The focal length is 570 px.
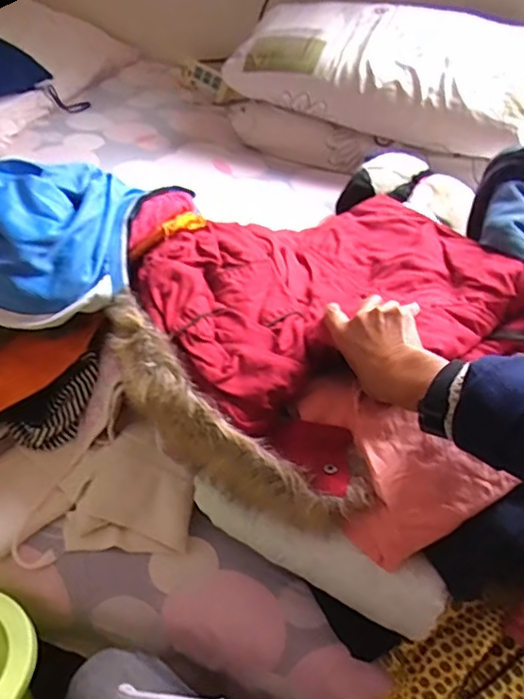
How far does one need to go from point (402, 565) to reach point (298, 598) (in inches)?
5.68

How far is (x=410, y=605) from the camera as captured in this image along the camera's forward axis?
0.510m

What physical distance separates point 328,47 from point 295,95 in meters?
0.107

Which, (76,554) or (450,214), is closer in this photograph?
(76,554)

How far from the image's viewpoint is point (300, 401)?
60.7 centimetres

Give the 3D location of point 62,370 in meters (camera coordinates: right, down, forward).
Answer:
(-0.231, 0.024, 0.662)

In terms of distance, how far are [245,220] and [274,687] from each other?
82.7 centimetres

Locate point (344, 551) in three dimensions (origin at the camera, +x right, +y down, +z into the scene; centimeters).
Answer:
(7.6, 18.8, 52.9)

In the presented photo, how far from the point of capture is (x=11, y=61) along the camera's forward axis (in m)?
1.274

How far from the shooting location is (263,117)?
1.207m

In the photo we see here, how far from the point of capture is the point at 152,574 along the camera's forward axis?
612 mm

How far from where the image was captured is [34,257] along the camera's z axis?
58.5 cm

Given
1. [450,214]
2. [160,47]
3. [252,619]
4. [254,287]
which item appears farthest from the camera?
[160,47]

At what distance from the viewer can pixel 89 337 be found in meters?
0.662

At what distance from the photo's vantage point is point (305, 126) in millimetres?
1195

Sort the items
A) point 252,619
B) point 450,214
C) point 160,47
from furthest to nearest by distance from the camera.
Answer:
point 160,47
point 450,214
point 252,619

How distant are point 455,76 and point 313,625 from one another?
98.9 centimetres

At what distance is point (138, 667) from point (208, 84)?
1.317m

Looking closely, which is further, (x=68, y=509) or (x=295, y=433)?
(x=68, y=509)

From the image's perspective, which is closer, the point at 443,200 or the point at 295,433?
the point at 295,433

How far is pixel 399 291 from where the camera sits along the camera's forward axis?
2.088 ft

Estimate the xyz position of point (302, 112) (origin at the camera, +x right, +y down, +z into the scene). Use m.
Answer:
(0.084, -0.492, 1.177)

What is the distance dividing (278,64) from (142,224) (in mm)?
663
